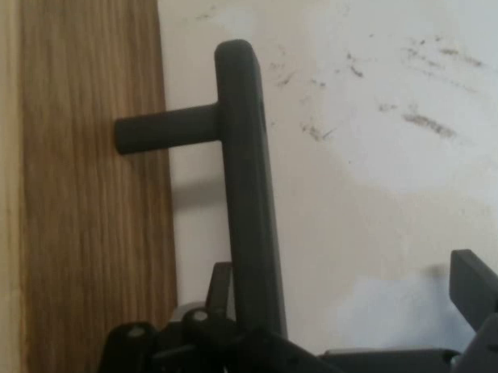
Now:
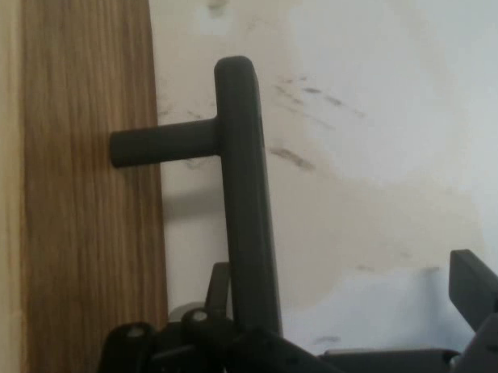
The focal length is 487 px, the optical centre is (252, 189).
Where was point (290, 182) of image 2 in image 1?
[429, 151]
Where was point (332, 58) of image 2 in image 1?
[471, 18]
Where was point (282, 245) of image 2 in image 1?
[423, 218]
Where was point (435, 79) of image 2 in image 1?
out of view
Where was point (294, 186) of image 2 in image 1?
[433, 154]
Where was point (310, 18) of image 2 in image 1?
out of view
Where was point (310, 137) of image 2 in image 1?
[449, 102]
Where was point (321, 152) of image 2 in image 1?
[463, 117]
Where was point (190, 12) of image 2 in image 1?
out of view
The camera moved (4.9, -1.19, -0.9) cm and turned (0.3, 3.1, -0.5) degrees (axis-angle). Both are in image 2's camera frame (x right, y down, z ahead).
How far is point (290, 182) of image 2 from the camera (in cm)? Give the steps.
Same point in image 1: (429, 151)
Lens distortion: small
Without the rotation = (429, 151) rotated by (-0.3, -3.1, 0.5) degrees = (400, 156)
Parallax in x = 400 − 290 = 110 px
Pixels from centre = 400 − 252 = 148 px
Depth = (focal length × move right − pixels from centre × move ahead) / parallax = (487 × 4.9 − 148 × (-0.9)) / 110 = (2386.3 − (-133.2)) / 110 = 2519.5 / 110 = 22.9 cm
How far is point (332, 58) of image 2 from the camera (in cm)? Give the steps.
Same point in image 1: (471, 18)
Lens distortion: small
Without the rotation = (471, 18) rotated by (-0.3, -3.1, 0.5) degrees = (441, 26)
Parallax in x = 441 − 332 = 109 px
Pixels from centre = 441 − 252 = 189 px
Depth = (focal length × move right − pixels from centre × move ahead) / parallax = (487 × 4.9 − 189 × (-0.9)) / 109 = (2386.3 − (-170.1)) / 109 = 2556.4 / 109 = 23.5 cm
